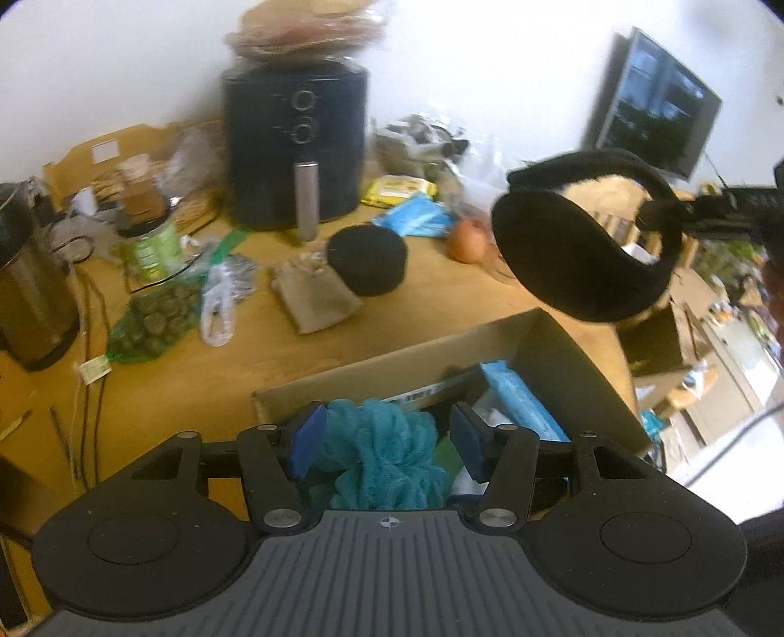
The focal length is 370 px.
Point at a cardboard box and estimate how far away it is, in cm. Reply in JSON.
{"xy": [423, 375], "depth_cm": 28.0}
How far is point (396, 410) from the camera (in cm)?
21.7
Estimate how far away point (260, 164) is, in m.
0.486
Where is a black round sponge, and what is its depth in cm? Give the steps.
Position in the image: (368, 255)
Endpoints: (327, 259), (406, 259)
Size in pixels = 406 - 327 = 79 px
Physical size ≈ 11.2 cm
Depth = focal length × physical size / size in pixels = 370 × 11.2 / 79 = 52.5 cm
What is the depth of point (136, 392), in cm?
36.3
